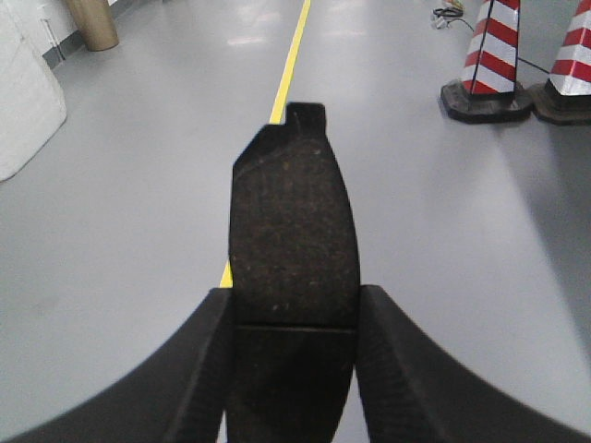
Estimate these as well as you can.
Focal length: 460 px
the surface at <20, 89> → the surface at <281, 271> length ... 2.55 meters
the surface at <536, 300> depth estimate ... 1.33 meters
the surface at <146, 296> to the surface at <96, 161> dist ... 1.00 meters
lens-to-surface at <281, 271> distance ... 0.12 meters
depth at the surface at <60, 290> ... 1.54 meters
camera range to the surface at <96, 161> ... 2.19 meters
